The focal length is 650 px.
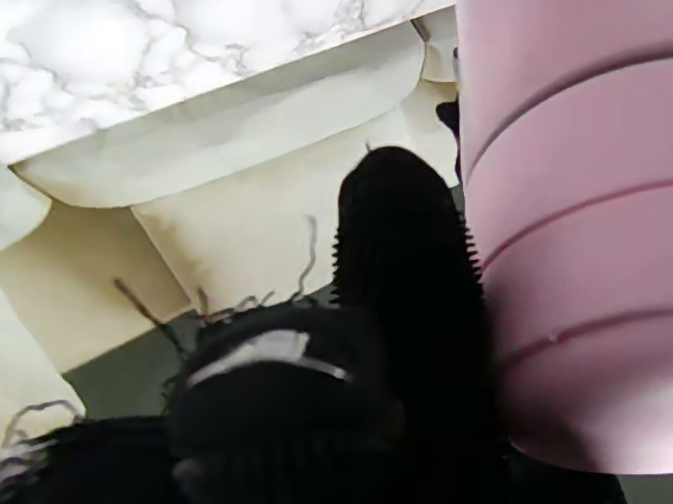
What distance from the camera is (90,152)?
0.618 metres

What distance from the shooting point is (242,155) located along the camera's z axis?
0.682 meters

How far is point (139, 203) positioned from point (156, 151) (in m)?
0.050

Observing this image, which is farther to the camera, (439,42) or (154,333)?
(439,42)

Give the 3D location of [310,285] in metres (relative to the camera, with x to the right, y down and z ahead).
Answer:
(-0.024, 0.036, 0.693)

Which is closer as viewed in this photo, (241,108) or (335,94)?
(241,108)

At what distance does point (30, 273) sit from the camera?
59.3 cm

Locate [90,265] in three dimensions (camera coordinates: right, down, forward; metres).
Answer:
(-0.209, 0.014, 0.616)

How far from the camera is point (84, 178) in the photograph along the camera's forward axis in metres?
0.619

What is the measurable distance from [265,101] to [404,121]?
17.1 centimetres

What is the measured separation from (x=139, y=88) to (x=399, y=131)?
0.370m

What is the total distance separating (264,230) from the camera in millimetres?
685

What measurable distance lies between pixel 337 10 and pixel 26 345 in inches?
14.25

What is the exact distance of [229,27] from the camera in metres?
0.440

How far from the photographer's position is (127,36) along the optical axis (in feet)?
1.289

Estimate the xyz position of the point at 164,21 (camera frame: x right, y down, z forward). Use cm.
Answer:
(-9.2, -12.7, 39.7)

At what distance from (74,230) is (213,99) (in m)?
0.174

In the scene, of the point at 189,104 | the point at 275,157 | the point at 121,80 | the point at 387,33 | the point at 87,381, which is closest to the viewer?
the point at 121,80

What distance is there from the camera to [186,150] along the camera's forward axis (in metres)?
0.656

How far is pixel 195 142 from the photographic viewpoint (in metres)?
0.659

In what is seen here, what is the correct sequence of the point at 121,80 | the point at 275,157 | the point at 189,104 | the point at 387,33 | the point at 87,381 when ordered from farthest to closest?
1. the point at 387,33
2. the point at 275,157
3. the point at 189,104
4. the point at 87,381
5. the point at 121,80

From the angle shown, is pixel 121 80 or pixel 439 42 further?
pixel 439 42

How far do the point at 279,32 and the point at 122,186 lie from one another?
0.232m
